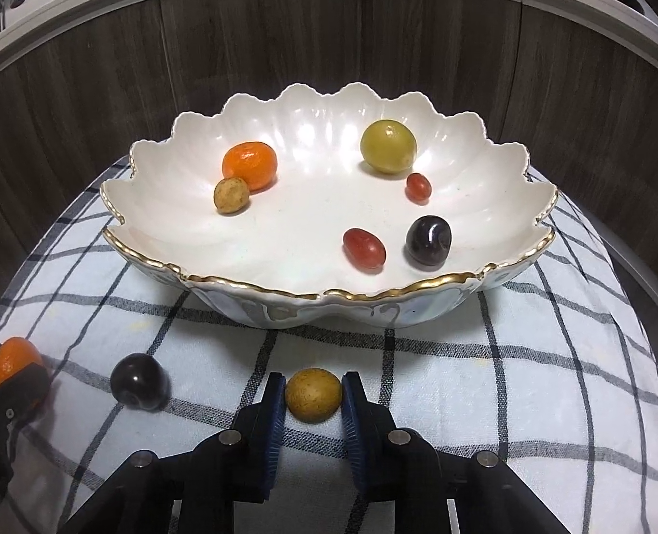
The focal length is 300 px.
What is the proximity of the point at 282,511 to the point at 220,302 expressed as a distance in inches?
3.29

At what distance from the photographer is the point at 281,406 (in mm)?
102

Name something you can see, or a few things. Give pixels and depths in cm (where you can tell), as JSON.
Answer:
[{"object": "dark plum", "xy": [139, 380], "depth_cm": 10.2}, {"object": "green fruit", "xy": [388, 146], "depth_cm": 22.3}, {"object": "white scalloped bowl", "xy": [260, 287]}, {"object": "mandarin", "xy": [250, 166], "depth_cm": 21.1}, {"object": "small tan fruit", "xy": [312, 394], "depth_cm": 10.4}]

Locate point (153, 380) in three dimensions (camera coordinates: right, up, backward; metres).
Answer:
(-0.076, -0.048, -0.106)

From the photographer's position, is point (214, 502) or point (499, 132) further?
point (499, 132)

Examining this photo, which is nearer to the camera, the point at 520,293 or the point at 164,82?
the point at 520,293

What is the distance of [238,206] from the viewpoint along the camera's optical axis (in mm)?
203

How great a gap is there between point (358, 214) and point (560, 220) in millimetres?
210

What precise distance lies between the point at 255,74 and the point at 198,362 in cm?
57.9

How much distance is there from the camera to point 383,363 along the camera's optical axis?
0.439 feet

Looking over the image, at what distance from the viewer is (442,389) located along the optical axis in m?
0.123

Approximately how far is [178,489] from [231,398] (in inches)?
2.48

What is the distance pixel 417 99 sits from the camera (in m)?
0.251

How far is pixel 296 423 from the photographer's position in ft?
0.366

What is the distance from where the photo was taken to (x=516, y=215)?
0.500 feet

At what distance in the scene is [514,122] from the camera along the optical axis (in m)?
0.406

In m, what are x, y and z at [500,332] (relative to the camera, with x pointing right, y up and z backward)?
(0.096, -0.034, -0.144)
